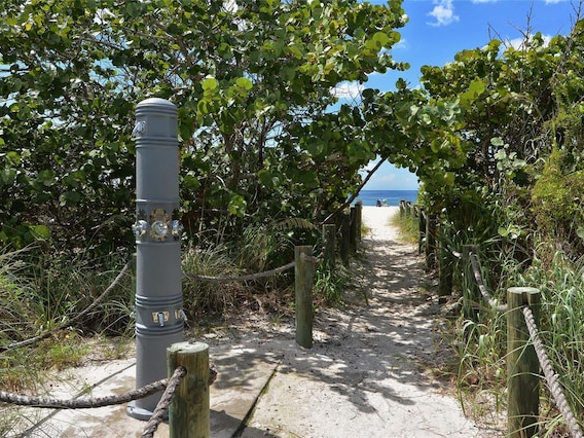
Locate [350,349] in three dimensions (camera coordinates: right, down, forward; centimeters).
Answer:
(55, 122, 448)

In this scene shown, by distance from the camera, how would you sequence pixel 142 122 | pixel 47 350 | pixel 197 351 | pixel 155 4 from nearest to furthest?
pixel 197 351 < pixel 142 122 < pixel 47 350 < pixel 155 4

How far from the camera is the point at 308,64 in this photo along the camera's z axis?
448 cm

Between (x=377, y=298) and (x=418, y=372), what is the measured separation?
8.56 ft

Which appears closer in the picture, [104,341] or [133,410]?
[133,410]

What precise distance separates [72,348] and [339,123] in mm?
3303

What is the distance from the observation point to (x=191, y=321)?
16.3 feet

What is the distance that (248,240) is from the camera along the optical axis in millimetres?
5777

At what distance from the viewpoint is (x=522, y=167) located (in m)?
4.87

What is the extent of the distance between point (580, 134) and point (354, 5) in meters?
2.71

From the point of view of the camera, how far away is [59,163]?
18.6ft

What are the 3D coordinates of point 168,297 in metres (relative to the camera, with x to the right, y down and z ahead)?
(-0.74, 0.47, 2.87)

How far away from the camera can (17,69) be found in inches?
212

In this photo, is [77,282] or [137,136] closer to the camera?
[137,136]

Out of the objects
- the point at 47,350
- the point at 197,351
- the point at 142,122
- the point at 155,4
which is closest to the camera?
the point at 197,351

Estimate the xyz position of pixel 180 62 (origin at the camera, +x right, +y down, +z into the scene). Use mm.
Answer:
(-1380, -1941, 5933)

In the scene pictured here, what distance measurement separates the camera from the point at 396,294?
676cm

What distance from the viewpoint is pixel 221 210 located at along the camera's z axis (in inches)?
232

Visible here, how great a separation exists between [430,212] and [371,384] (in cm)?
377

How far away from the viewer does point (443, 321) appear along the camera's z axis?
16.3 feet

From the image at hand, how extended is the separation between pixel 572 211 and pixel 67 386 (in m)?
4.23

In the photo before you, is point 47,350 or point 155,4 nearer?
point 47,350

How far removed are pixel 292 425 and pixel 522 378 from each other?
1.38 m
